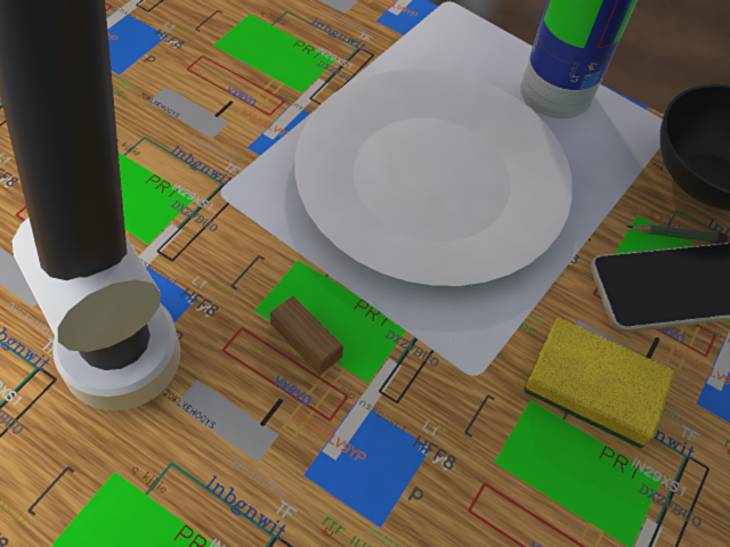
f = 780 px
[request] Ranking the sponge at (x=600, y=383) and the plate at (x=434, y=177) by distance from the camera, which comes out farther?
[reply] the plate
[request] How far is the plate at (x=434, y=177) from the block at (x=306, y=335)?
[reply] 21.5 centimetres
[request] So how far is the spot at (x=387, y=468) from the pencil at (x=682, y=233)?
[reply] 35.6 centimetres
